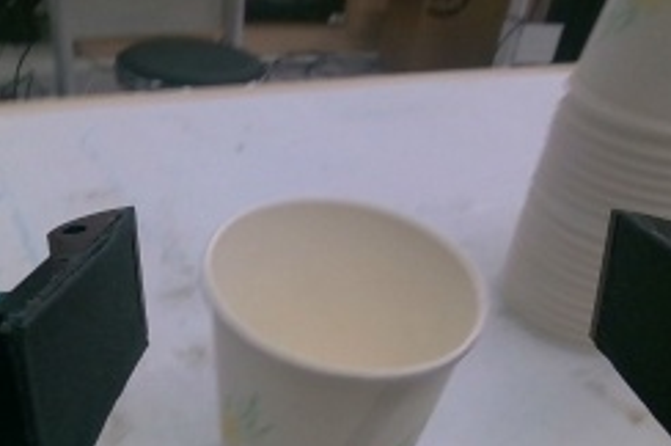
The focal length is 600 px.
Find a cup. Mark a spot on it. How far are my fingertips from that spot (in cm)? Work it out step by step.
Where the fingertips would meet: at (367, 275), depth ≈ 11.4 cm
Cup: at (347, 298), depth ≈ 17.1 cm
Forward = object depth − fingertip depth = 17.1 − 11.4 = 5.7 cm
Right of the fingertips ≈ -0.1 cm
Down from the fingertips ≈ 1.0 cm
Straight-line distance = √(forward² + right² + down²) = √(5.7² + (-0.1)² + 1.0²) = 5.8 cm
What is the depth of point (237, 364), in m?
0.14
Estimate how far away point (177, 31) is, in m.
1.95
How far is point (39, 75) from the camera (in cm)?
206.7
